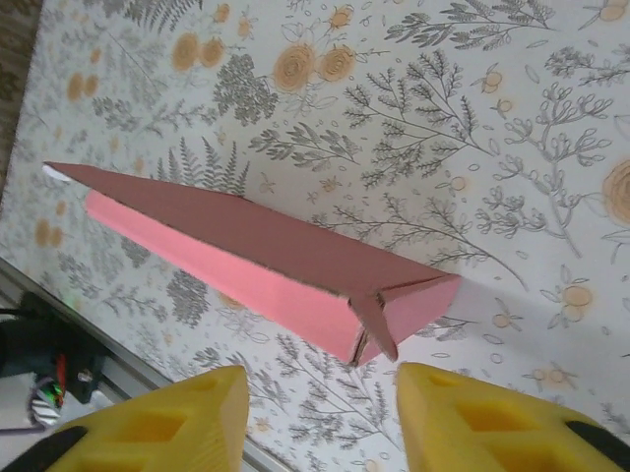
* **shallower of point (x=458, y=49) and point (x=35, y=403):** Point (x=458, y=49)
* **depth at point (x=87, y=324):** 45 cm
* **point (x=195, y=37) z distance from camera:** 39 cm
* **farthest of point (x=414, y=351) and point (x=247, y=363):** Point (x=247, y=363)
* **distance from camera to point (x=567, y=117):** 22 cm
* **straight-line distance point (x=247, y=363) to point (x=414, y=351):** 15 cm
